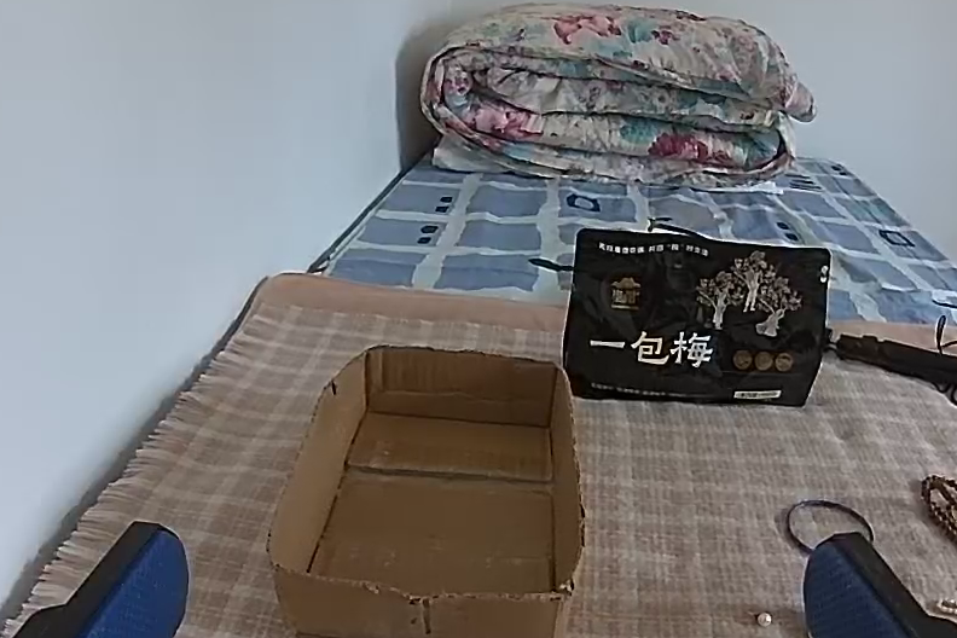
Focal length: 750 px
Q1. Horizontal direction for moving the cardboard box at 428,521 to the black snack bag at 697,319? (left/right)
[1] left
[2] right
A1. 2

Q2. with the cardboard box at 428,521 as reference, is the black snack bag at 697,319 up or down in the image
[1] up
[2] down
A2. 1

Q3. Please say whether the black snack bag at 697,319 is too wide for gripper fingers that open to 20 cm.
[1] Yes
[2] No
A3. 2

